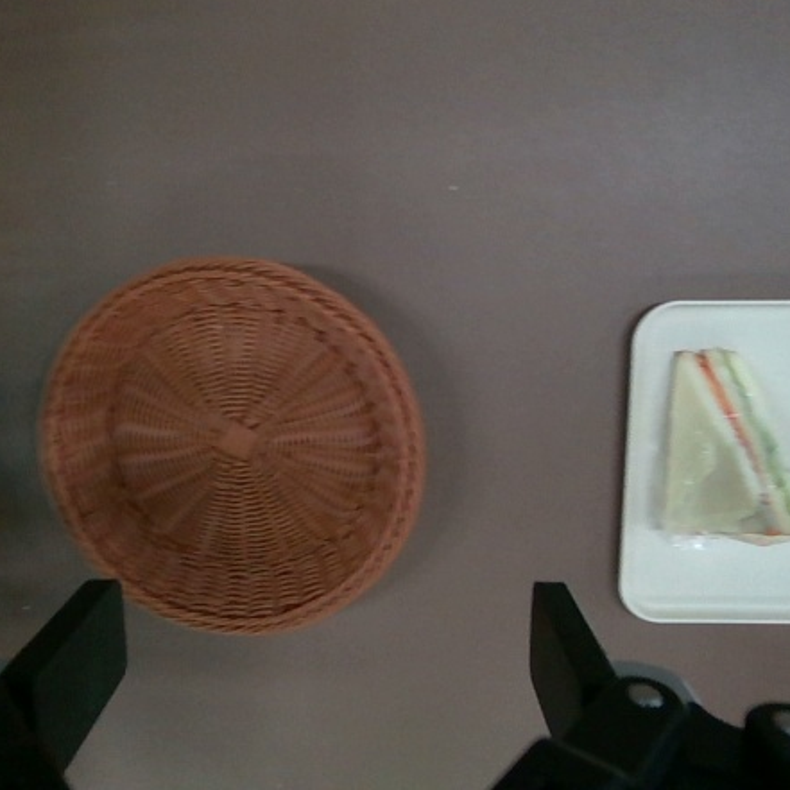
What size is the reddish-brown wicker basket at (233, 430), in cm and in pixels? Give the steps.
Real size ≈ 28.6 cm
Edges: (119, 291), (350, 599)
Size in the image = sqrt((350 - 119)^2 + (599 - 291)^2) = 385 px
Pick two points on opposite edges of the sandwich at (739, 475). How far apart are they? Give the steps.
Real size ≈ 13.6 cm
Edges: (735, 536), (747, 370)
Size in the image = sqrt((747 - 735)^2 + (536 - 370)^2) = 166 px
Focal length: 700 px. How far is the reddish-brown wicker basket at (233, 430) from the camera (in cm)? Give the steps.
Distance = focal length * real size / size in the image = 700 * 28.6 / 385 = 52.0 cm
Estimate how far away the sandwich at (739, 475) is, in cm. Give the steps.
Distance = focal length * real size / size in the image = 700 * 13.6 / 166 = 57.3 cm
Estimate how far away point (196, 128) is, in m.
0.532
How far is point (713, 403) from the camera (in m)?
0.540
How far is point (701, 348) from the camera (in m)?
0.535
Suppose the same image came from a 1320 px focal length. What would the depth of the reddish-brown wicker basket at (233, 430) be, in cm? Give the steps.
Distance = focal length * real size / size in the image = 1320 * 28.6 / 385 = 98.1 cm
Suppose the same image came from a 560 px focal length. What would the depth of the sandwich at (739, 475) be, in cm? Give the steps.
Distance = focal length * real size / size in the image = 560 * 13.6 / 166 = 45.9 cm
